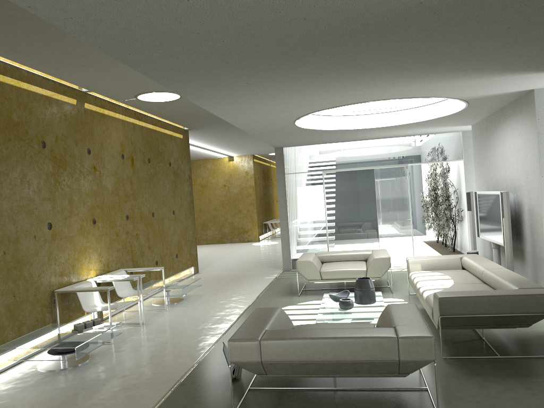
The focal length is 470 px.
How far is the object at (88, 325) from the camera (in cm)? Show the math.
Edge pixels: (73, 329), (101, 322)
Real size ≈ 32.1 cm
Size in pixels = √((101 − 73)² + (329 − 322)²) = 29 px
Depth = focal length × real size / size in pixels = 470 × 32.1 / 29 = 520.2 cm
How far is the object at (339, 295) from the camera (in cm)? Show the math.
Edge pixels: (329, 297), (349, 292)
Real size ≈ 26.8 cm
Size in pixels = √((349 − 329)² + (297 − 292)²) = 21 px
Depth = focal length × real size / size in pixels = 470 × 26.8 / 21 = 599.8 cm
